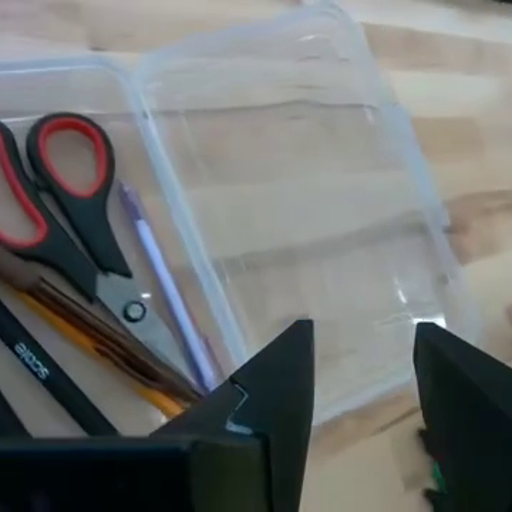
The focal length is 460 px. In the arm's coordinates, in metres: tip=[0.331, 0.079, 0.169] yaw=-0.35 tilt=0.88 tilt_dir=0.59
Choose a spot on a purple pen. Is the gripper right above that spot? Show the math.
Purple pen: pixel (198, 350)
Spot straight below the gripper: (162, 380)
Error right in the picture ~ 0.019 m
Error up in the picture ~ 0.016 m
Picture right, in the arm's axes = (cos(yaw), sin(yaw)) = (cos(-0.35), sin(-0.35)) = (0.939, -0.343)
Picture up, in the arm's axes = (-sin(yaw), cos(yaw)) = (0.343, 0.939)
Move = error right * picture right + error up * picture up = 0.019 * (0.939, -0.343) + 0.016 * (0.343, 0.939) = (0.023, 0.009) m
Target = tip + move = (0.331, 0.079) + (0.023, 0.009) = (0.354, 0.088) m
Length of the move = sqrt(0.023**2 + 0.009**2) = 0.025 m
Lined up (within 0.02 m)? 0.025 >= 0.02, so no
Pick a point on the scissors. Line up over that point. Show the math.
Scissors: pixel (100, 276)
Spot straight below the gripper: (162, 380)
Error right in the picture ~ -0.036 m
Error up in the picture ~ 0.049 m
Picture right, in the arm's axes = (cos(yaw), sin(yaw)) = (cos(-0.35), sin(-0.35)) = (0.939, -0.343)
Picture up, in the arm's axes = (-sin(yaw), cos(yaw)) = (0.343, 0.939)
Move = error right * picture right + error up * picture up = -0.036 * (0.939, -0.343) + 0.049 * (0.343, 0.939) = (-0.017, 0.058) m
Target = tip + move = (0.331, 0.079) + (-0.017, 0.058) = (0.314, 0.137) m
Length of the move = sqrt((-0.017)**2 + 0.058**2) = 0.060 m
Already lined up (within 0.02 m)? 0.060 >= 0.02, so no
